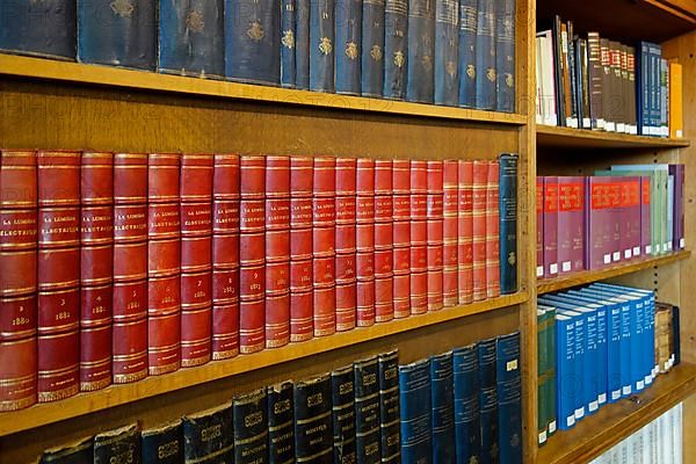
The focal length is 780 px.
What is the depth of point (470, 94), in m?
1.349
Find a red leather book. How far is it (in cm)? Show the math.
Pixel: (58, 274)
Edge pixels: (56, 399), (63, 151)
Span in pixels = √((63 - 56)² + (399 - 151)²) = 248 px
Real span ≈ 31.5 cm
Distance from the camera = focal length × real span / span in pixels = 780 × 31.5 / 248 = 99.1 cm
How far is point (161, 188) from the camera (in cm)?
104.6
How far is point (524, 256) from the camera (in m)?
1.438
